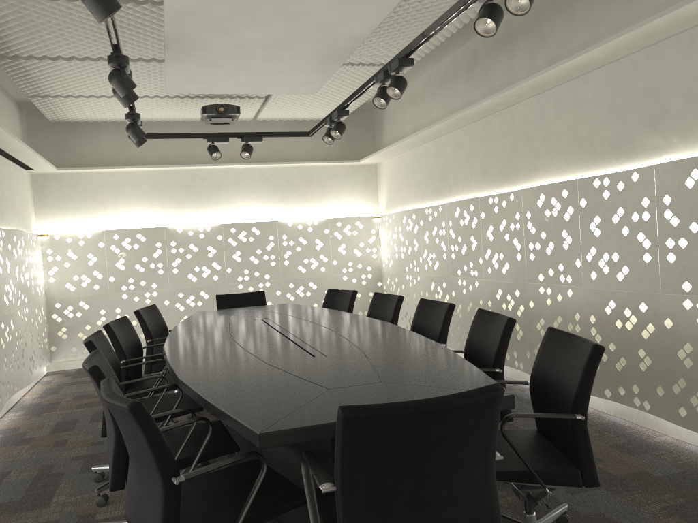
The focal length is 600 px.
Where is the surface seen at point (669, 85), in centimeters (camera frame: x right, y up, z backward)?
(159, 87, -300)

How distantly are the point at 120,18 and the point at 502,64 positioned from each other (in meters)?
2.61

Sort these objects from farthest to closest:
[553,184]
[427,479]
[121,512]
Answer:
1. [553,184]
2. [121,512]
3. [427,479]

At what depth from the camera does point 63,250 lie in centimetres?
608

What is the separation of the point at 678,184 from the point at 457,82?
2.58 m

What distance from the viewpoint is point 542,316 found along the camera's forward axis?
4054 mm

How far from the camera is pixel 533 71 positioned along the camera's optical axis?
4.06 meters

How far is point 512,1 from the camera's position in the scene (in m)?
2.10

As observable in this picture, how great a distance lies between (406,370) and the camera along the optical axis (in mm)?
2140

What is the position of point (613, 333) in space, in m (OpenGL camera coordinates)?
(1.49, -0.40, -3.40)

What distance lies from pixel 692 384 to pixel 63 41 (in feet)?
13.3

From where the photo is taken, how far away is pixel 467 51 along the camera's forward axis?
4.90m

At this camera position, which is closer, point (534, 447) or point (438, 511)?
point (438, 511)

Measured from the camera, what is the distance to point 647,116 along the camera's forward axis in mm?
3148

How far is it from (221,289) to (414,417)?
5375mm

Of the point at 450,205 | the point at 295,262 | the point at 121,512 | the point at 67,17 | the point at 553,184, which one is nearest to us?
the point at 121,512

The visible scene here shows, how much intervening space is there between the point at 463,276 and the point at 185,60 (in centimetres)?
291

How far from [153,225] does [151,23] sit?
3192 mm

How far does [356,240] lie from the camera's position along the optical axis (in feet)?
22.8

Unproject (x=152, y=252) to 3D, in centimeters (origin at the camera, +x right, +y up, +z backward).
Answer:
(-206, 9, -632)

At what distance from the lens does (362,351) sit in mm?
2557

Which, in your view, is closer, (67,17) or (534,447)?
(534,447)
